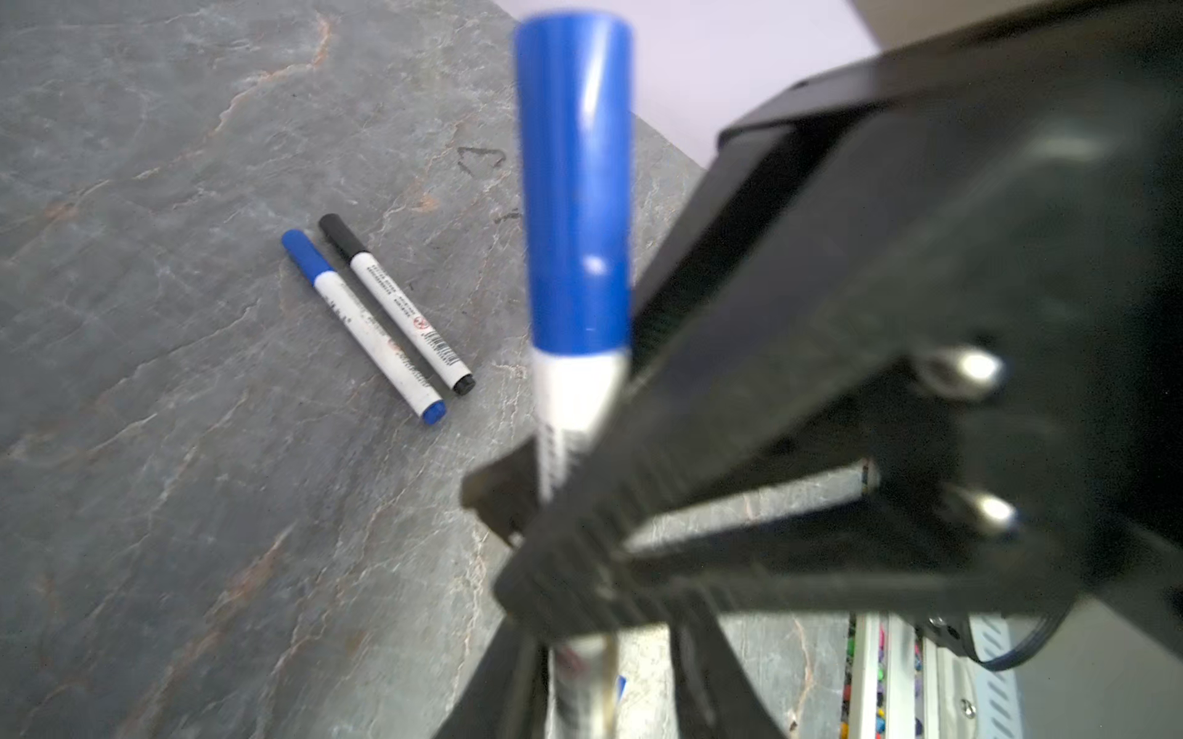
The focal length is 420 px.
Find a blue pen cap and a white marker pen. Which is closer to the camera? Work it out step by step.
Blue pen cap: pixel (573, 50), depth: about 4.4 cm
White marker pen: pixel (413, 386), depth: about 22.7 cm
Depths: 4.4 < 22.7
Closer to the camera: blue pen cap
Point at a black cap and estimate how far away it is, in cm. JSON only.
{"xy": [339, 234], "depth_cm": 25.6}
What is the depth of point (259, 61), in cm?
31.4
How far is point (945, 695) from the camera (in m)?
0.275
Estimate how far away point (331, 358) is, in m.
0.230
